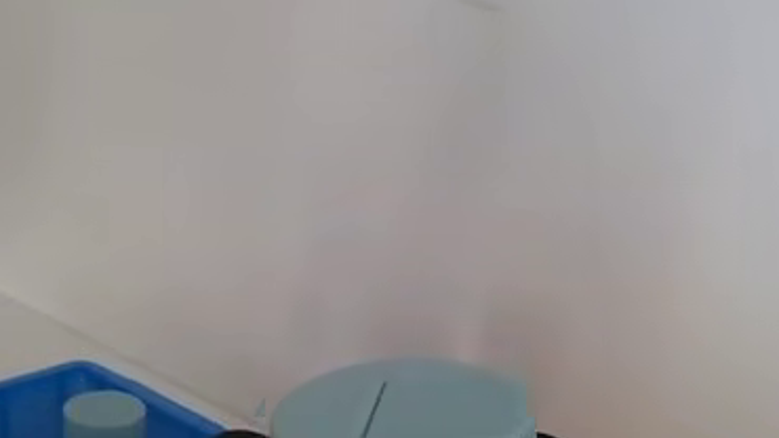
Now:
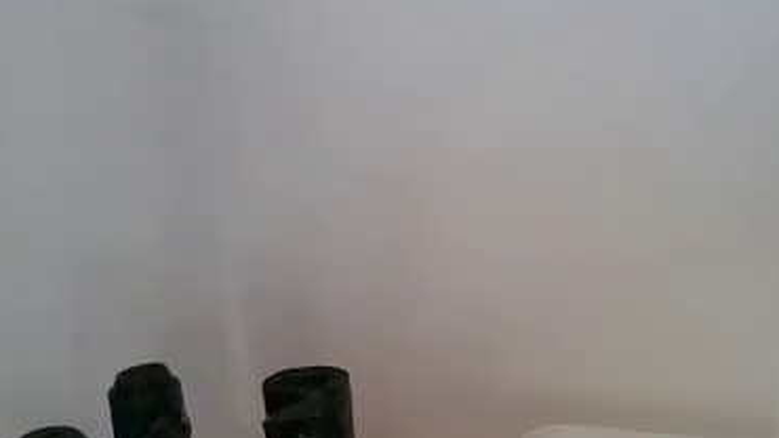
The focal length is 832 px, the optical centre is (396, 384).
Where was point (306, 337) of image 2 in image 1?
[533, 380]
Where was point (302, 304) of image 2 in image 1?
[539, 344]
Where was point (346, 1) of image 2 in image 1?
[689, 26]
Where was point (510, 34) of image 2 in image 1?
out of view
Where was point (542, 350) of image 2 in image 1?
out of view
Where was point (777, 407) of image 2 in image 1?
out of view
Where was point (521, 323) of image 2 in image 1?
out of view
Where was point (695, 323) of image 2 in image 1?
out of view
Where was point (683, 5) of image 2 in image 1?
out of view
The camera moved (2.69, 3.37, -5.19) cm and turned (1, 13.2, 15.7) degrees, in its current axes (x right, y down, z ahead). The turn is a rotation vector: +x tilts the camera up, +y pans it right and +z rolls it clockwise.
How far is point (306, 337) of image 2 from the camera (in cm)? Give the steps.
Same point in image 1: (533, 380)
Lens distortion: small
Without the rotation = (533, 380) rotated by (-1, -13.2, -15.7) degrees = (338, 384)
Shift in y = 384 - 337 = 47 px
Pixels from centre = 384 - 384 = 0 px
Depth = (focal length · move down - pixels from centre · move ahead) / shift = (832 · 3.37 - 0 · (-5.19)) / 47 = (2803.84 - 0) / 47 = 2803.84 / 47 = 59.7 cm
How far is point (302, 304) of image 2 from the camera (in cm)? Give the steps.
Same point in image 1: (539, 344)
Lens distortion: small
Without the rotation = (539, 344) rotated by (-1, -13.2, -15.7) degrees = (334, 348)
Shift in y = 348 - 304 = 44 px
Pixels from centre = 348 - 384 = -36 px
Depth = (focal length · move down - pixels from centre · move ahead) / shift = (832 · 3.37 - (-36) · (-5.19)) / 44 = (2803.84 - 186.84) / 44 = 2617 / 44 = 59.5 cm
